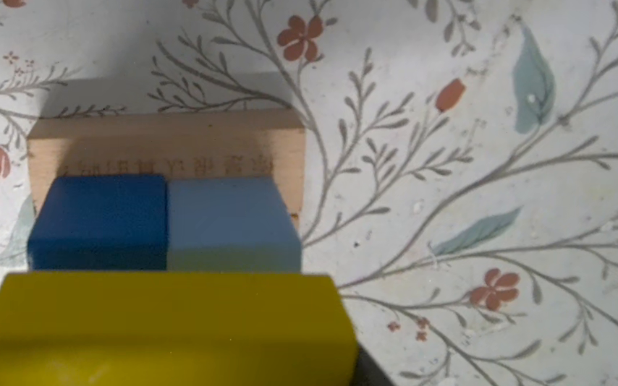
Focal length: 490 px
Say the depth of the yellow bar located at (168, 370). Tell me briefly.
Depth: 0.08 meters.
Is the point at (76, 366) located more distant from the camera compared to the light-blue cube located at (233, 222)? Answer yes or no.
no
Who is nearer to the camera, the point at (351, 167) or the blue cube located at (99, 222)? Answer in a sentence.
It's the blue cube located at (99, 222).
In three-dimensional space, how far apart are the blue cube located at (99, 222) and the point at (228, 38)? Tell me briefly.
Somewhere around 0.06 meters.
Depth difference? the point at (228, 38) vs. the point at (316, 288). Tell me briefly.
Close to 0.04 meters.
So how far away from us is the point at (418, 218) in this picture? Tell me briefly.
About 0.17 meters.
